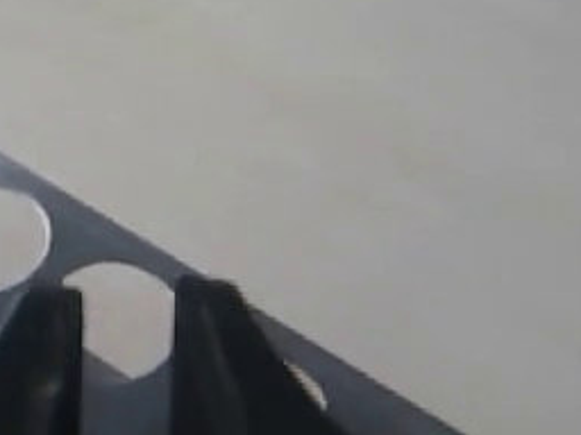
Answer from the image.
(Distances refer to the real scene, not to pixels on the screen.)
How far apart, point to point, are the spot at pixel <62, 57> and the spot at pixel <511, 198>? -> 14.0 cm
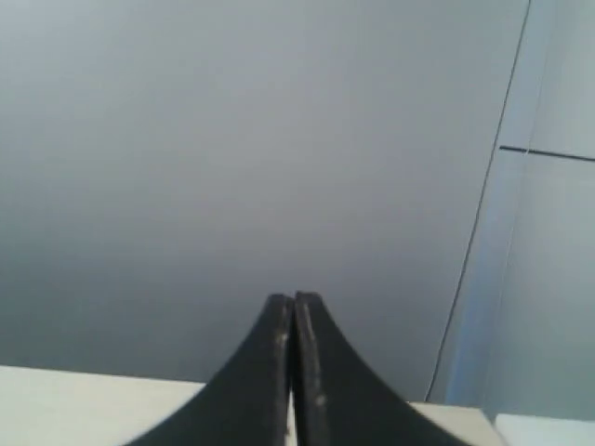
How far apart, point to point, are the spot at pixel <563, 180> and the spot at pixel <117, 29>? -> 85.5 cm
